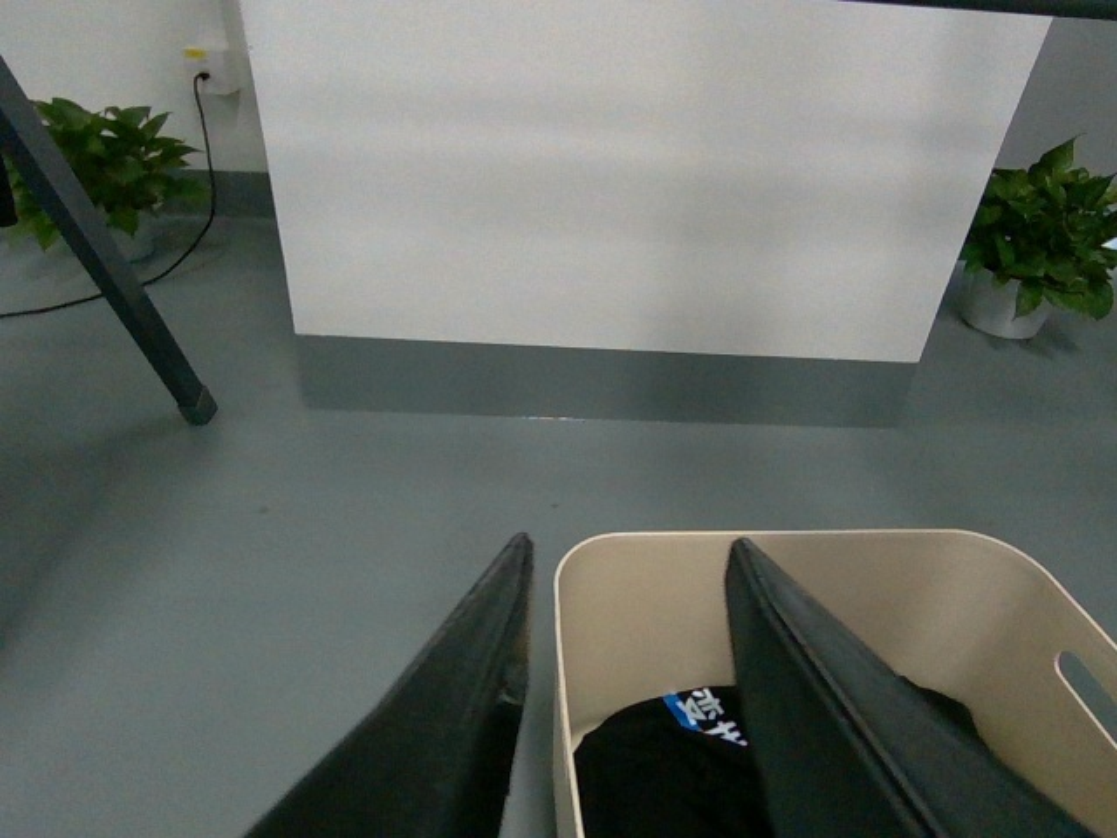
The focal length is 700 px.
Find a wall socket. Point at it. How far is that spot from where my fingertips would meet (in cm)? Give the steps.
Where the fingertips would meet: at (628, 555), depth ≈ 10.2 cm
Wall socket: at (203, 60), depth ≈ 142.8 cm
Forward = object depth − fingertip depth = 142.8 − 10.2 = 132.6 cm
Right of the fingertips ≈ -74.4 cm
Down from the fingertips ≈ -78.2 cm
Distance = √(forward² + right² + down²) = √(132.6² + (-74.4)² + (-78.2)²) = 171.0 cm
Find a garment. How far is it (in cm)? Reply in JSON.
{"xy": [665, 769], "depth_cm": 54.2}
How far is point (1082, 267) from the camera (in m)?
1.336
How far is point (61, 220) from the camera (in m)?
0.705
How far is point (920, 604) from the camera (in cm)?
57.7
